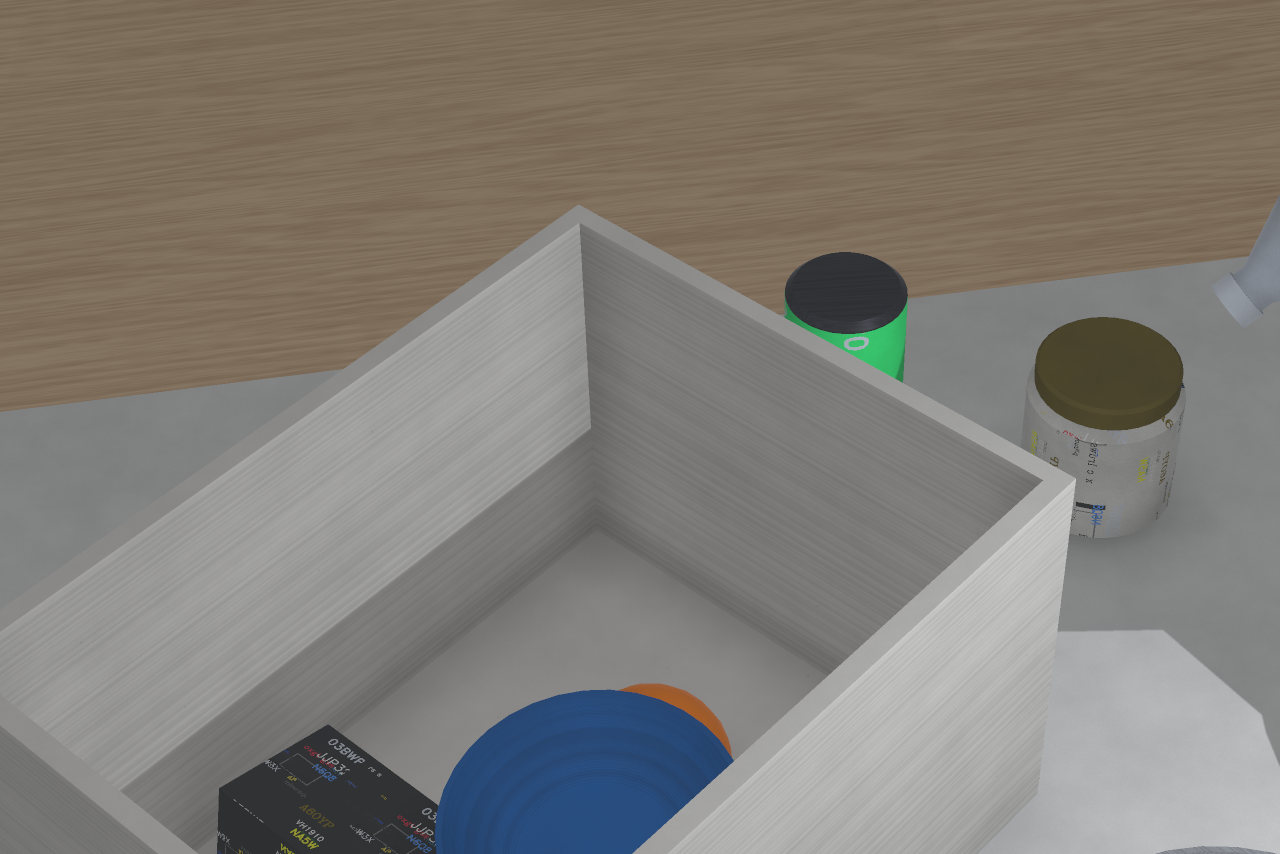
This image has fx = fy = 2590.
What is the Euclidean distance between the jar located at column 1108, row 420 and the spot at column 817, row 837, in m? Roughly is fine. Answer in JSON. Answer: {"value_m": 0.4}
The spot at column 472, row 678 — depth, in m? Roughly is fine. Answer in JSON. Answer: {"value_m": 1.4}
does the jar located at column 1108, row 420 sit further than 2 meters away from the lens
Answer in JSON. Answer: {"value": false}
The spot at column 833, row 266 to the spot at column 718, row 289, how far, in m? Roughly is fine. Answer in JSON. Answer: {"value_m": 0.2}
